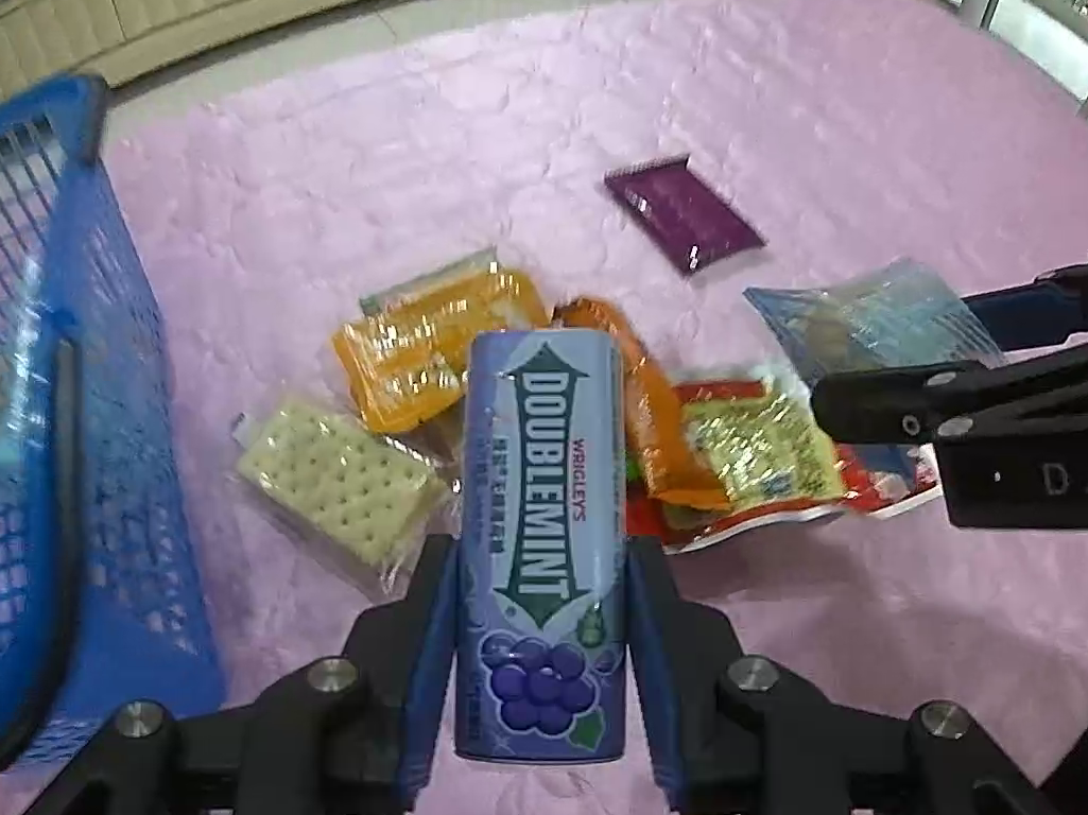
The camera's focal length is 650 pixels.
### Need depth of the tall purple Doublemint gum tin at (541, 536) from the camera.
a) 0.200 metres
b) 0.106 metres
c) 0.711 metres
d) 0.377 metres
b)

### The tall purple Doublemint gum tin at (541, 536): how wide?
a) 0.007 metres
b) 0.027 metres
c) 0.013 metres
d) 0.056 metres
b)

